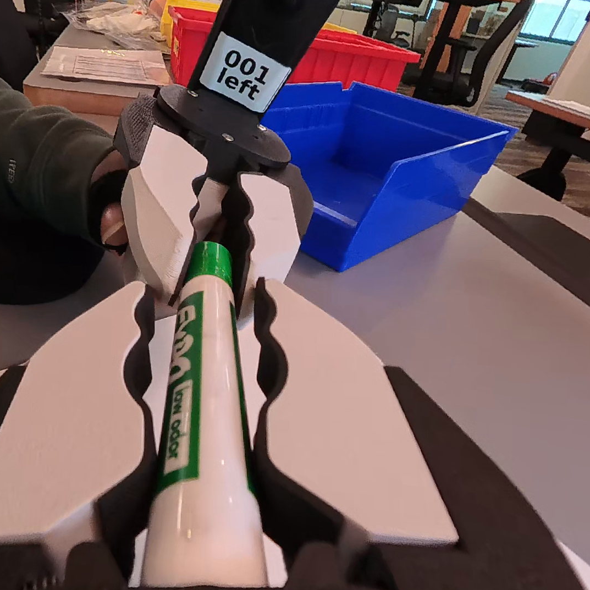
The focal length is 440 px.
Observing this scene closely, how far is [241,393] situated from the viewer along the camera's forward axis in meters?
0.091

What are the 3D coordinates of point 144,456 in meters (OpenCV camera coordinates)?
(-0.025, 0.027, 0.069)

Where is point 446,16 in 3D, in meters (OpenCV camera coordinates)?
(0.892, -1.767, 3.177)

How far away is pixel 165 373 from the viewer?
250 mm

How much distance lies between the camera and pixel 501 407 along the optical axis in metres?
0.309

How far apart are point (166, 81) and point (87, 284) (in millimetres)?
583

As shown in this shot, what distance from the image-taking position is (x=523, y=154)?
4352 millimetres

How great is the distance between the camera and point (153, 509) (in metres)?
0.063

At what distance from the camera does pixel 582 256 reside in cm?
57.1

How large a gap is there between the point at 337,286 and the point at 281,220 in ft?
0.673

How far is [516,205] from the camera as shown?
0.675 meters

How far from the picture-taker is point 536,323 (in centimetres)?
41.5

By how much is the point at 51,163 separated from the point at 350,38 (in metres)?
0.897

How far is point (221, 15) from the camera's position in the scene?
20.8 cm

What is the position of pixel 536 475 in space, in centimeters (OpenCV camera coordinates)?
(12.5, 9.9, 26.8)
